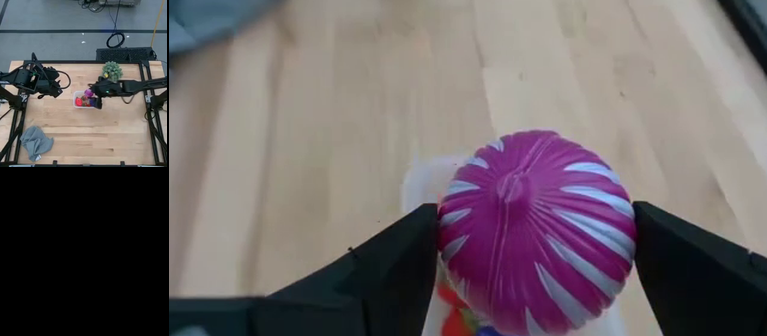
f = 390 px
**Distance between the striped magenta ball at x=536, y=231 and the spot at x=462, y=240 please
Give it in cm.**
1.9

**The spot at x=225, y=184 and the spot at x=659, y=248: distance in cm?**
32.8

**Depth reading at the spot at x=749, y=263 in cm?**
6.5

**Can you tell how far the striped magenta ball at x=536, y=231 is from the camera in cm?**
8.8

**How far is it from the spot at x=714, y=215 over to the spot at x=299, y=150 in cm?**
35.1

